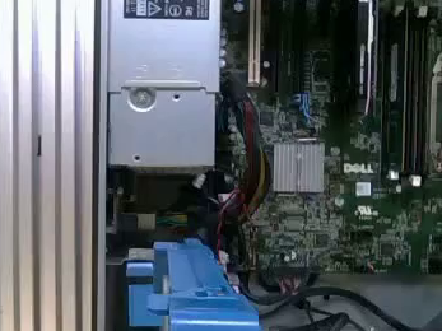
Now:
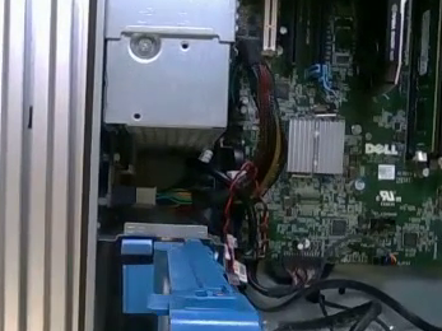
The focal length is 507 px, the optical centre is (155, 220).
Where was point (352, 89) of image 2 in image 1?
[330, 115]
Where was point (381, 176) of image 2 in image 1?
[359, 192]
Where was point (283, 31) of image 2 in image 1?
[266, 65]
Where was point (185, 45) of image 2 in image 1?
[176, 96]
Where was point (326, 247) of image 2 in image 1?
[311, 258]
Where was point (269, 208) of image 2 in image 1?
[258, 224]
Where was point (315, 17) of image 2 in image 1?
[295, 50]
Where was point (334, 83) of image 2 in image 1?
[314, 110]
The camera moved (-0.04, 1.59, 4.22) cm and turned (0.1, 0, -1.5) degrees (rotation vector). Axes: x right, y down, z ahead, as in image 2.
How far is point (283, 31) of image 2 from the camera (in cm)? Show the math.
Match in image 1: (266, 65)
Lens distortion: small
With the camera's turn undone = (266, 65) rotated by (-0.1, 0, 1.5) degrees = (270, 69)
Shift in y = 69 - 31 = 38 px
Pixels from centre = 69 - 220 = -151 px
Depth = (focal length × move down - pixels from centre × move ahead) / shift = (507 × 1.59 - (-151) × 4.22) / 38 = (806.13 - (-637.22)) / 38 = 1443.35 / 38 = 38.0 cm
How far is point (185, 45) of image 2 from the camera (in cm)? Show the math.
Match in image 1: (176, 96)
Lens distortion: small
With the camera's turn undone = (176, 96) rotated by (-0.1, 0, 1.5) degrees = (179, 98)
Shift in y = 98 - 45 = 53 px
Pixels from centre = 98 - 220 = -122 px
Depth = (focal length × move down - pixels from centre × move ahead) / shift = (507 × 1.59 - (-122) × 4.22) / 53 = (806.13 - (-514.84)) / 53 = 1320.97 / 53 = 24.9 cm
